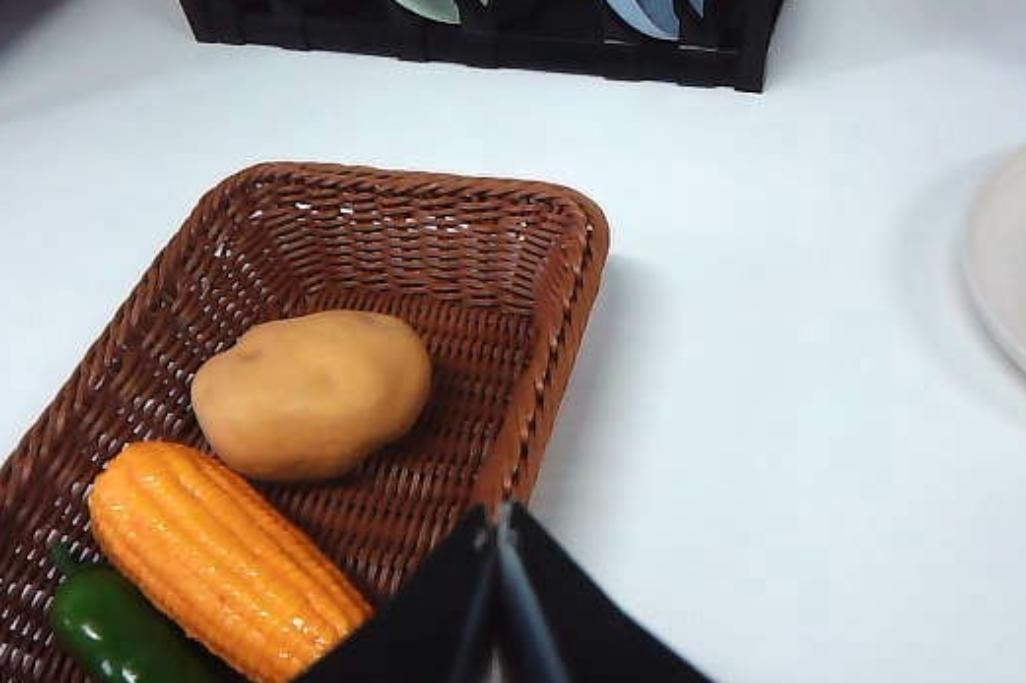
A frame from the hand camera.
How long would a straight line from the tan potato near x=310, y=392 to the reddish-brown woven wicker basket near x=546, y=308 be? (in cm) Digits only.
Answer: 10.4
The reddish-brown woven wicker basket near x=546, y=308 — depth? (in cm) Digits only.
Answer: 36.9
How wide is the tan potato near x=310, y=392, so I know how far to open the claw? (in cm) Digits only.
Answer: 6.3
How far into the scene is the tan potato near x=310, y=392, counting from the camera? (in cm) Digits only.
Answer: 32.8
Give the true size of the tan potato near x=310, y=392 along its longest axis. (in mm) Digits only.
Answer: 90
